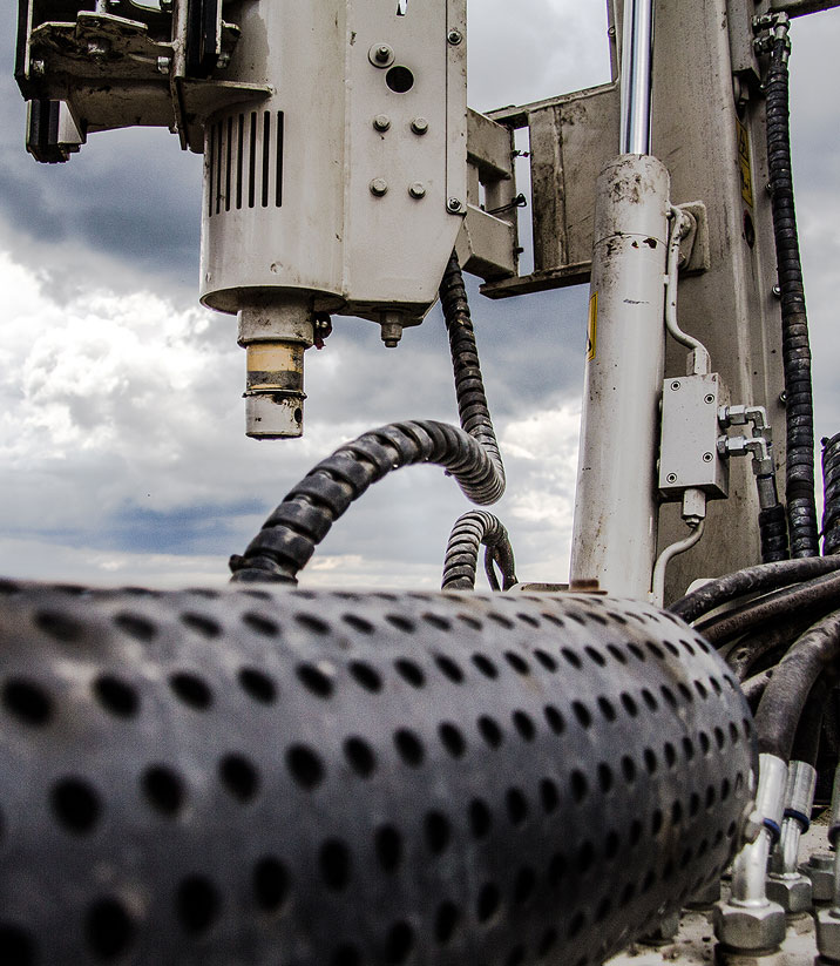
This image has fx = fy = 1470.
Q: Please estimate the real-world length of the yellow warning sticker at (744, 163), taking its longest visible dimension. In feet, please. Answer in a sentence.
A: The maximum extent of the yellow warning sticker at (744, 163) is roughly 0.5 feet.
